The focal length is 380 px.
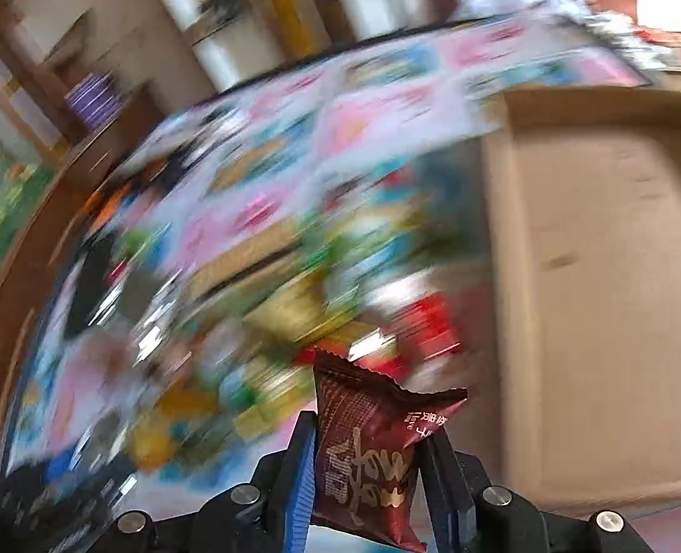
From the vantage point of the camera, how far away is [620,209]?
20.6 centimetres

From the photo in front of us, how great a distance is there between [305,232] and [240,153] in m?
0.255

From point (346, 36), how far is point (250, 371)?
1087 millimetres

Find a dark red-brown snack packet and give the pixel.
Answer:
(364, 465)

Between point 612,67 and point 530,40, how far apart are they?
0.119 m

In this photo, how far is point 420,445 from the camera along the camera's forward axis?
0.096 metres

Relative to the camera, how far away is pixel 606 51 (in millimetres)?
325

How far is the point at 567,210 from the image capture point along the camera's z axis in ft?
0.729

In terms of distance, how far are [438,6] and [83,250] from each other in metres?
1.528

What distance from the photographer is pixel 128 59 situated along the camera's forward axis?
4.513 feet

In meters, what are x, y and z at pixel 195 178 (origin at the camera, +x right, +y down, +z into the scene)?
(-0.185, -0.128, 0.454)

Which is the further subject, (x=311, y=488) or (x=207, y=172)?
(x=207, y=172)

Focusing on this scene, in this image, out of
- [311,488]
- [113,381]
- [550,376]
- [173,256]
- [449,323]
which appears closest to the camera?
[311,488]

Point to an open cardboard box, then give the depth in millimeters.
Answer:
(650,298), 165 millimeters

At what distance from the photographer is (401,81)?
419 millimetres

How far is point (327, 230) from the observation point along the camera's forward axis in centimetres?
29.6

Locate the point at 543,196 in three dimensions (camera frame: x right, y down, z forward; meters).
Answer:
(0.140, -0.060, 0.236)

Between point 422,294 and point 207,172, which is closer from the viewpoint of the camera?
point 422,294

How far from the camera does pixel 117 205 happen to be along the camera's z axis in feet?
1.692
